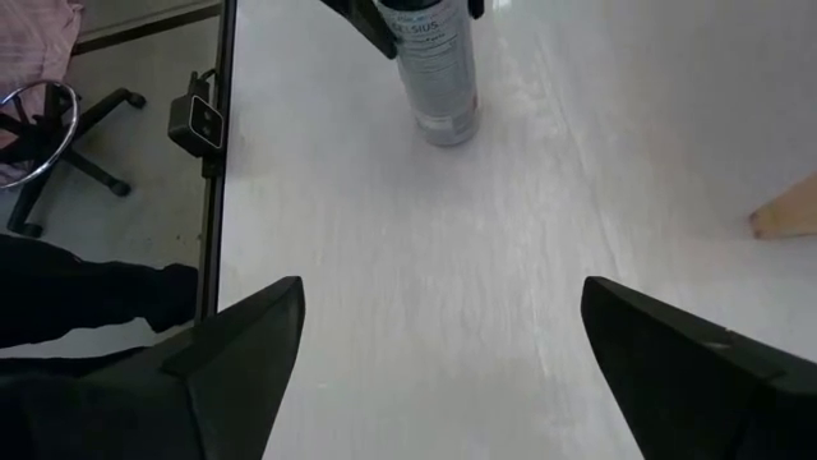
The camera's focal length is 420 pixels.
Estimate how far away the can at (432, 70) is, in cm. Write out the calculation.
Actual span ≈ 5.4 cm
Endpoints: (400, 74), (474, 67)
Span in the image = sqrt((474 - 400)^2 + (74 - 67)^2) = 74 px
Depth = focal length * actual span / span in the image = 420 * 5.4 / 74 = 30.6 cm
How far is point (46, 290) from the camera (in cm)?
68.3
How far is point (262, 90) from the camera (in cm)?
46.3
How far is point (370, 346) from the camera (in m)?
0.341
